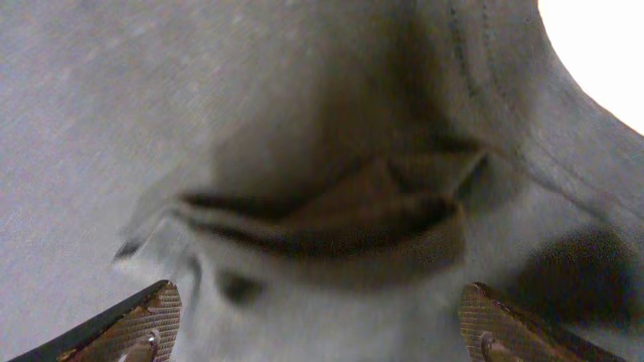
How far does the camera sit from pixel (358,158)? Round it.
About 12 centimeters.
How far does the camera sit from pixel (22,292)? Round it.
About 18 centimeters.
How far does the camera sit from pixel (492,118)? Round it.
About 11 centimeters.
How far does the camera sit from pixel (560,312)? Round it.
About 13 centimeters.
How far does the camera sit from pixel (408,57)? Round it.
About 11 centimeters.
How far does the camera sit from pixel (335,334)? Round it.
About 15 centimeters.
